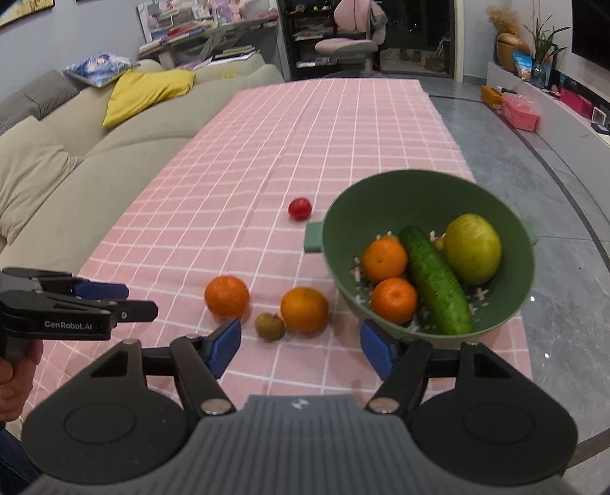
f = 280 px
Operator: Which one is less deep in the scene, the yellow-green fruit at x=473, y=253 or the red fruit at x=299, y=208?
[A] the yellow-green fruit
[B] the red fruit
Robot: A
Operator: If you measured from the camera, would the cucumber at x=435, y=280 or the bowl at x=419, y=194 be closer?
[A] the cucumber
[B] the bowl
Robot: A
Operator: depth of point x=272, y=140
[A] 188.4 cm
[B] 30.5 cm
[C] 56.0 cm
[D] 102.7 cm
Robot: C
Operator: For this image, is the camera closer to point x=428, y=213 or not, when compared with point x=265, y=209?
[A] Yes
[B] No
Robot: A
